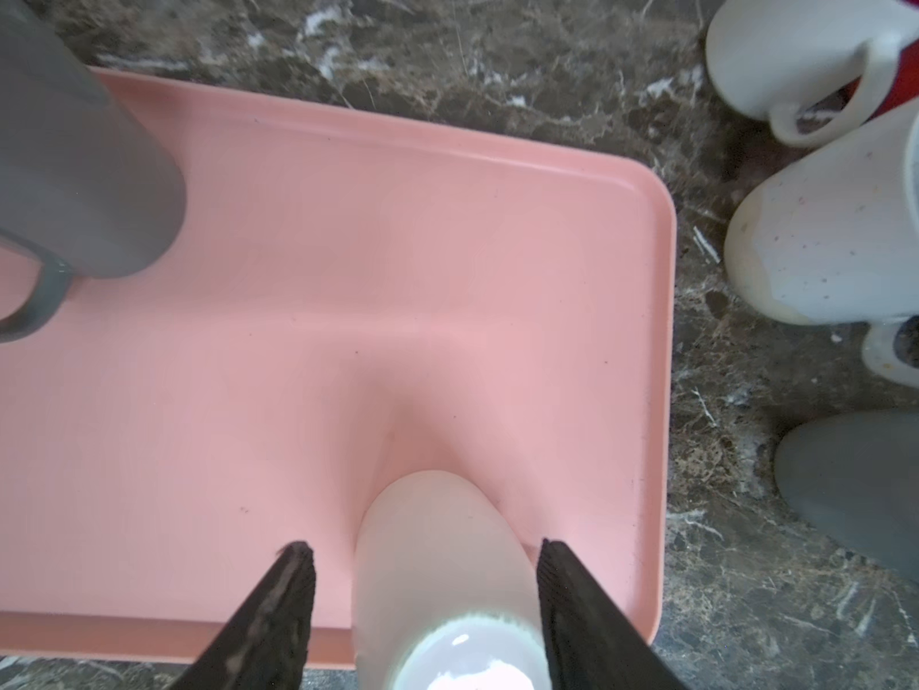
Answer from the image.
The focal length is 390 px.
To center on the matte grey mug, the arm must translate left.
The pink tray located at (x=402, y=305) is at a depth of 218 millimetres.
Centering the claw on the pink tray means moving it 11 millimetres to the left and 9 millimetres up.
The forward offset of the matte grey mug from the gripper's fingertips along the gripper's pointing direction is 73 millimetres.
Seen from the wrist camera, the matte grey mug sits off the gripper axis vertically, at 83 millimetres up.
